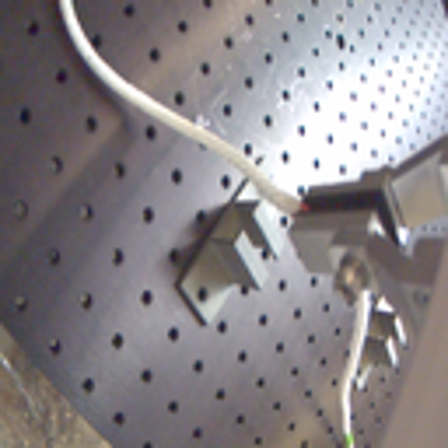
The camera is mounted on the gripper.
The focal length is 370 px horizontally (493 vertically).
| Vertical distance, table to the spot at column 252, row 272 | 1.2 in |
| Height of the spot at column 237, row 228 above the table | 0.9 in |
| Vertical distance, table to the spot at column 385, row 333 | 0.8 in |
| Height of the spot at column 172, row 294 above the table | 0.0 in |
